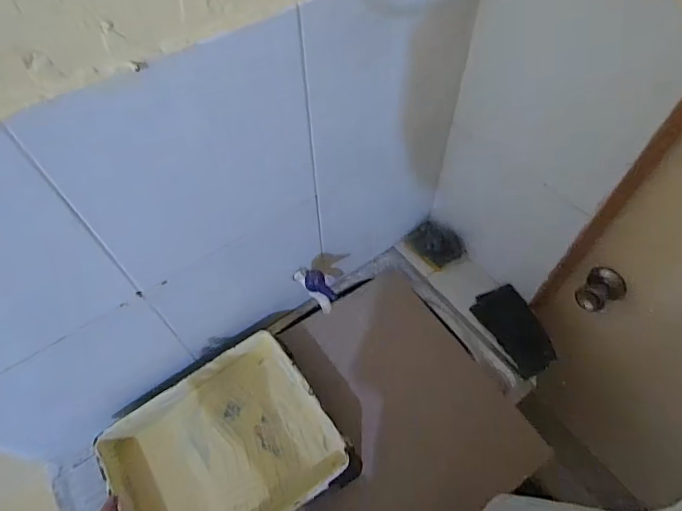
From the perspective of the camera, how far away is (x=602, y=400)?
0.729m

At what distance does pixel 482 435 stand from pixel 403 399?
0.148 metres

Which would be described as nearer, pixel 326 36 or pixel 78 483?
pixel 326 36

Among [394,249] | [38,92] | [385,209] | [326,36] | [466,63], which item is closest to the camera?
[38,92]

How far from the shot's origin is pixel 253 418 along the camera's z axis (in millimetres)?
737

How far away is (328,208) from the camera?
0.717m

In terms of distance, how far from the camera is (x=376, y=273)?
93.4cm

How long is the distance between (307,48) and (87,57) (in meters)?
0.226

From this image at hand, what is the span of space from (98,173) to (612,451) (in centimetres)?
85.2

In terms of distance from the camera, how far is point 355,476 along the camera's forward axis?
70.8 centimetres

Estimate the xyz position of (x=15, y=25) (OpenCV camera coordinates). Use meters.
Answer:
(-0.249, -0.176, 0.316)

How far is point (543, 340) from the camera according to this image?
31.99 inches

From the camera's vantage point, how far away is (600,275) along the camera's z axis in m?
0.772

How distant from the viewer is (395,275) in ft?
3.043

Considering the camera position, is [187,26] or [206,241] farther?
[206,241]

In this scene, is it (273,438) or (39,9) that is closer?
(39,9)

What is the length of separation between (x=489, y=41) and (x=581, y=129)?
0.180 metres

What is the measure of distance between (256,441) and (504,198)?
614 millimetres

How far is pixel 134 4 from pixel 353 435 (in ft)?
2.279

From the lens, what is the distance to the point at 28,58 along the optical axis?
1.092 ft

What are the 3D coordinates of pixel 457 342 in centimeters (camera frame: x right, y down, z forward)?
(23.0, 17.3, 84.9)

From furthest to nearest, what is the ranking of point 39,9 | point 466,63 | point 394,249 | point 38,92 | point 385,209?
point 394,249 → point 385,209 → point 466,63 → point 38,92 → point 39,9

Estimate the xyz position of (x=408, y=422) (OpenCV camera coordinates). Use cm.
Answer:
(12.2, 30.3, 77.3)
